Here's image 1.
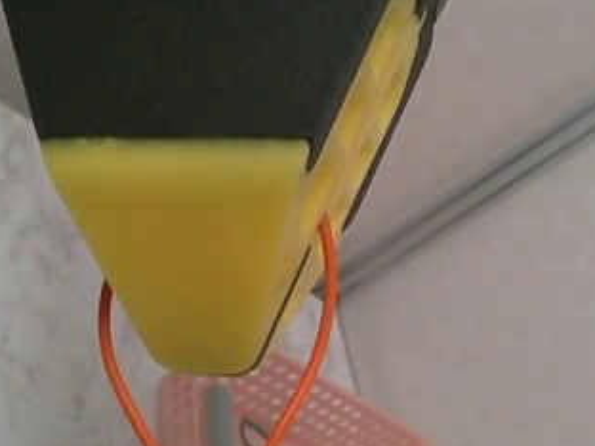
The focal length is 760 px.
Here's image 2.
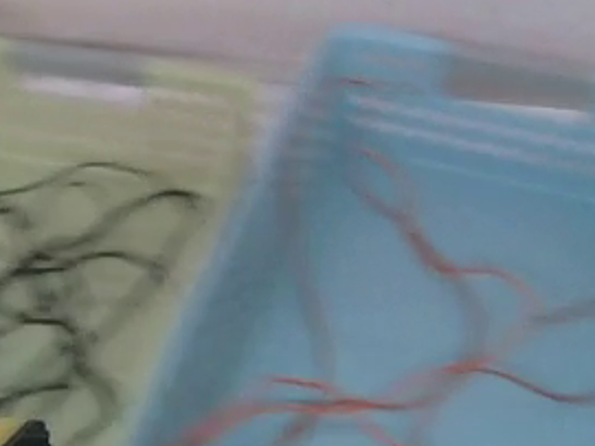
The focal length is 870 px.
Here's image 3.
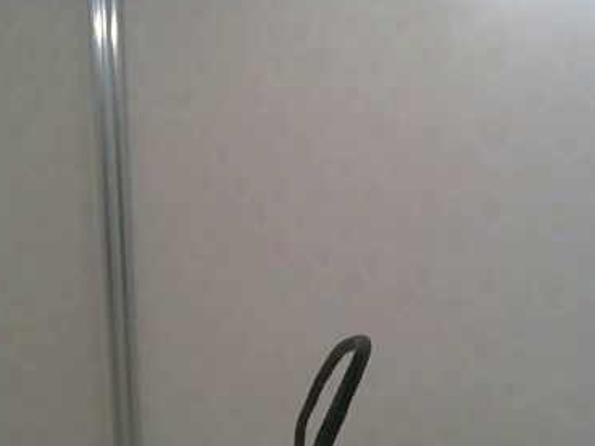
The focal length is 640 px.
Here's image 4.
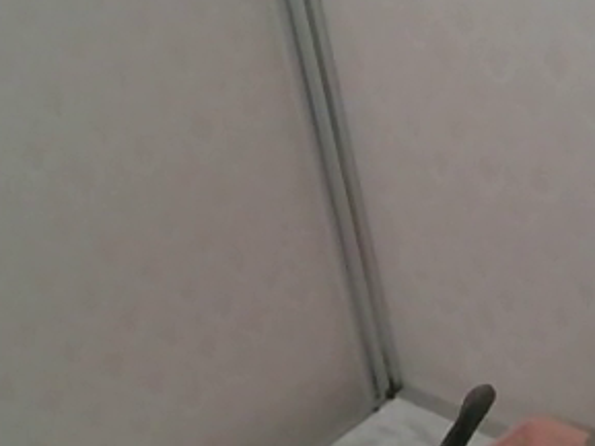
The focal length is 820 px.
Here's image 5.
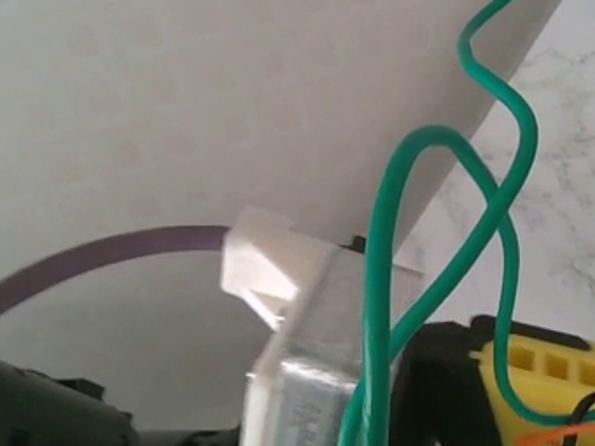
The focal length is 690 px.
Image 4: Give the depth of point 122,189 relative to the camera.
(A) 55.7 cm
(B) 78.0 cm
B
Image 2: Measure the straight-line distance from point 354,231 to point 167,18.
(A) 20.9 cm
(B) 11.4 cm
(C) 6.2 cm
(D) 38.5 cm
A
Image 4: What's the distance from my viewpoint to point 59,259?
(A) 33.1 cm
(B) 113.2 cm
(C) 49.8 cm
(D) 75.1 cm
D
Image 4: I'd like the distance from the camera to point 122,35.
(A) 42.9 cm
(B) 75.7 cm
B
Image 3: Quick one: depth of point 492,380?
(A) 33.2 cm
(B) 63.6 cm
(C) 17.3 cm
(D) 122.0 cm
B
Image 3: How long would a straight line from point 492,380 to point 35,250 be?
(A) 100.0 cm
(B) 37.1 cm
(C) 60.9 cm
C
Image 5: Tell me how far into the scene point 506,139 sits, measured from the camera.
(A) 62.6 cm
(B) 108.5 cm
A
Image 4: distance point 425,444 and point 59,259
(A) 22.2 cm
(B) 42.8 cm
B
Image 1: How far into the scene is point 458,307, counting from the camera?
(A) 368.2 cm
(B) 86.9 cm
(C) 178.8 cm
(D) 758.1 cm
B
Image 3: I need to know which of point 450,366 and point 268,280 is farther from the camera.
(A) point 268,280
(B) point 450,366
A
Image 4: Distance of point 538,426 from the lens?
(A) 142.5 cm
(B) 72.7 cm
B
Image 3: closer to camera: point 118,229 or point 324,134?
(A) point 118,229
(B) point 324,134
B
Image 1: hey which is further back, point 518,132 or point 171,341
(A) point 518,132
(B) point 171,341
A
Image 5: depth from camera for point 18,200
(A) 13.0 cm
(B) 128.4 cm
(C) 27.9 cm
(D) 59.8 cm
D
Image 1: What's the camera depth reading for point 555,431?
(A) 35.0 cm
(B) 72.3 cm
B
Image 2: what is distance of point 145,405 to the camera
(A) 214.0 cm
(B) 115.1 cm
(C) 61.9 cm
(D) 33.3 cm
D
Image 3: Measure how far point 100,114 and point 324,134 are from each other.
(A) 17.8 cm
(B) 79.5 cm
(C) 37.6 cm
C
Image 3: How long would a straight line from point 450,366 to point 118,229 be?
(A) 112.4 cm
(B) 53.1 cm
B
